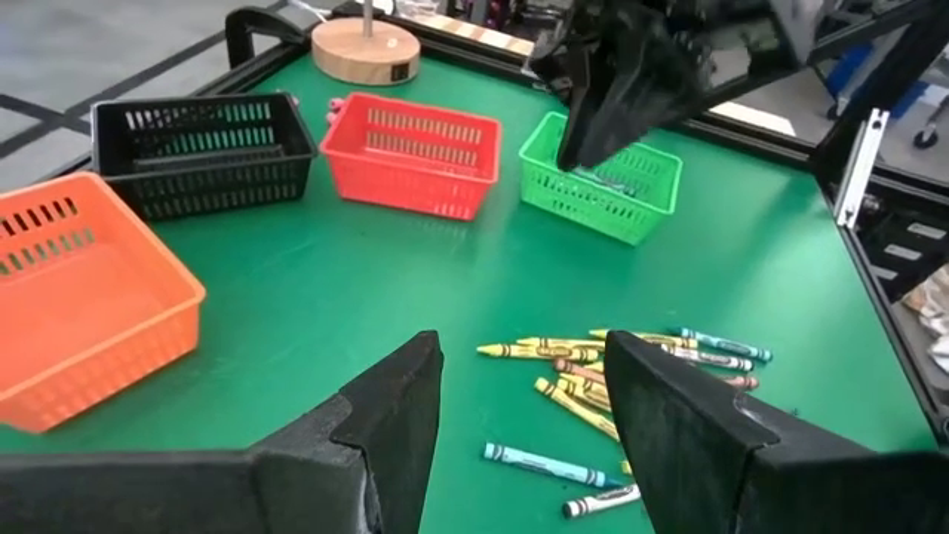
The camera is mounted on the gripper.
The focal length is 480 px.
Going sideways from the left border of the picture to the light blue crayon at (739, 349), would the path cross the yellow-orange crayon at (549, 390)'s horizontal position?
Yes

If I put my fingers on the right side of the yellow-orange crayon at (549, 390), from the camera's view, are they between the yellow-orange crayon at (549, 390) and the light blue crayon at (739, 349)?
Yes

